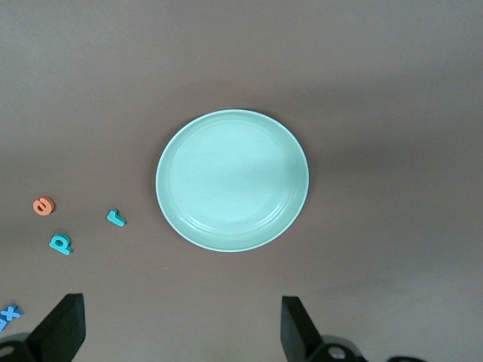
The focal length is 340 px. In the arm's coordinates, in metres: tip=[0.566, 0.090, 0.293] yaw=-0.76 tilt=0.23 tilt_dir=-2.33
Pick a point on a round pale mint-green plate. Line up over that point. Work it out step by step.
Round pale mint-green plate: pixel (232, 173)
Where the gripper would land: (197, 152)
Gap right in the image ~ 0.047 m
Gap up in the image ~ -0.032 m
Image right, in the arm's axes = (cos(yaw), sin(yaw)) = (cos(-0.76), sin(-0.76)) = (0.725, -0.689)
Image up, in the arm's axes = (-sin(yaw), cos(yaw)) = (0.689, 0.725)
Move = gap right * image right + gap up * image up = 0.047 * (0.725, -0.689) + (-0.032) * (0.689, 0.725) = (0.012, -0.056) m
Goal = tip + move = (0.566, 0.090) + (0.012, -0.056) = (0.578, 0.034) m
Distance to move = sqrt(0.012**2 + (-0.056)**2) = 0.057 m
Lined up to begin with (within 0.02 m)? 0.057 >= 0.02, so no
